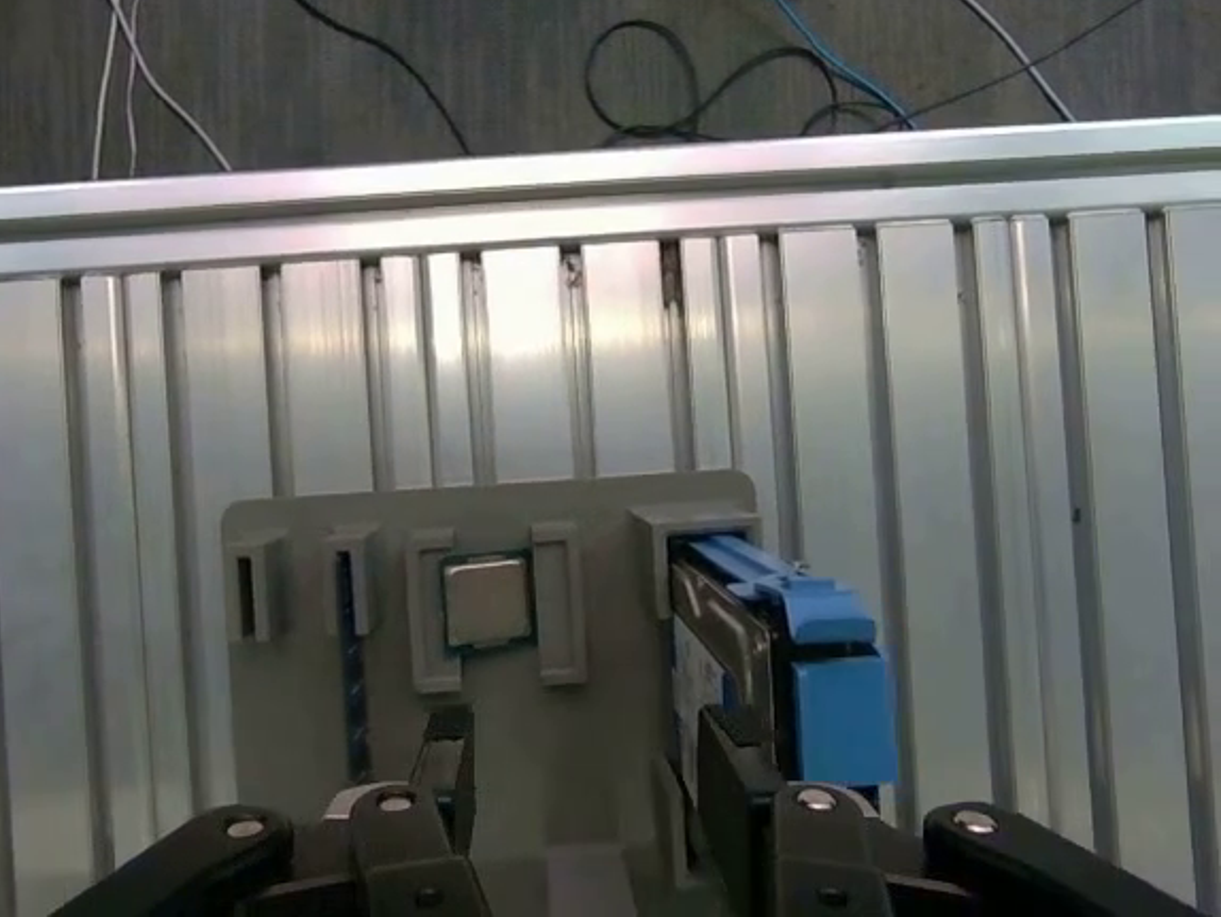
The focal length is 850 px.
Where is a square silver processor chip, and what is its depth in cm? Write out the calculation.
Pixel: (486, 588)
Opposite edges: (483, 559), (490, 646)
Size in pixels = √((490 − 483)² + (646 − 559)²) = 87 px
Actual size ≈ 3.3 cm
Depth = focal length × actual size ÷ size in pixels = 850 × 3.3 ÷ 87 = 32.2 cm
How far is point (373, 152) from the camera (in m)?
1.189
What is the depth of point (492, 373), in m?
0.337
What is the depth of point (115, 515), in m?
0.334
